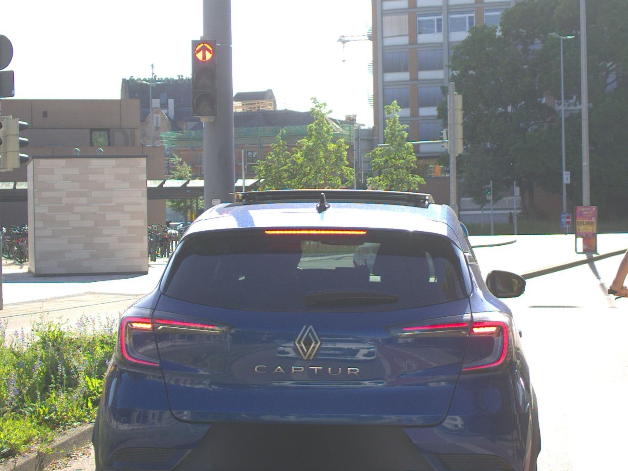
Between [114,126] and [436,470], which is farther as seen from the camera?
[114,126]

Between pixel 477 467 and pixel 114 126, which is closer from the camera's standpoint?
pixel 477 467

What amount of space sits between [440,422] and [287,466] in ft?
2.08

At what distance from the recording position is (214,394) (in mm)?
5029

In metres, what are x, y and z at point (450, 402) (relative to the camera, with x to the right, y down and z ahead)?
(0.50, 0.61, 4.96)

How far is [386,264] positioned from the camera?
5.23 m

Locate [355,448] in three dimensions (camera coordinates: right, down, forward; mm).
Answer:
(155, 786, 5012)

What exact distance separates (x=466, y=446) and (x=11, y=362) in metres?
6.14

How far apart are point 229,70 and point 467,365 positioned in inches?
379

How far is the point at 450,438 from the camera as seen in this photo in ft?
16.1

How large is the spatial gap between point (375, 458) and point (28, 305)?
1867 cm

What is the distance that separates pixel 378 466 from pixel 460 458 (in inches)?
12.0

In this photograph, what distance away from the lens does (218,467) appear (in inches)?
197

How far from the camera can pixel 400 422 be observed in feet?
16.1

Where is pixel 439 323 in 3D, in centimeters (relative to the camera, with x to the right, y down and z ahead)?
(47, 32, 500)

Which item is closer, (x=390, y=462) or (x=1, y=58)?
(x=390, y=462)

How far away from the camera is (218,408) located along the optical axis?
499 centimetres

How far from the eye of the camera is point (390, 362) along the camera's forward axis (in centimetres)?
494

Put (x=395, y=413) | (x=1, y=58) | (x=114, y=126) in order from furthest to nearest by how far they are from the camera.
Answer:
(x=114, y=126) → (x=1, y=58) → (x=395, y=413)

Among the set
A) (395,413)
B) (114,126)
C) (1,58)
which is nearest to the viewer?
(395,413)

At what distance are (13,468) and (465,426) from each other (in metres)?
3.37

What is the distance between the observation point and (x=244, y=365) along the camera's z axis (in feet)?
16.3

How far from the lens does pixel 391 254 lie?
5185 mm
